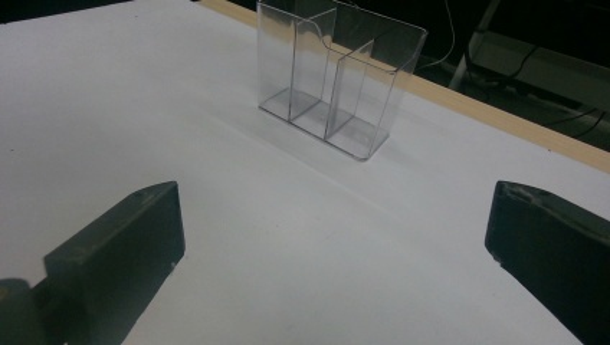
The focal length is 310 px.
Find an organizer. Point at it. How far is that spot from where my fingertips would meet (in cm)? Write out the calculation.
Where the fingertips would meet: at (329, 190), depth ≈ 11.2 cm
Organizer: at (348, 42), depth ≈ 28.2 cm
Ahead = object depth - fingertip depth = 28.2 - 11.2 = 17.0 cm
Right of the fingertips ≈ 3.1 cm
Down from the fingertips ≈ -12.4 cm
Total distance = sqrt(ahead^2 + right^2 + down^2) = sqrt(17.0^2 + 3.1^2 + (-12.4)^2) = 21.3 cm
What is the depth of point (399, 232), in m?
0.227
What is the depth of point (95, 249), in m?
0.057
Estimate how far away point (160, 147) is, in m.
0.264
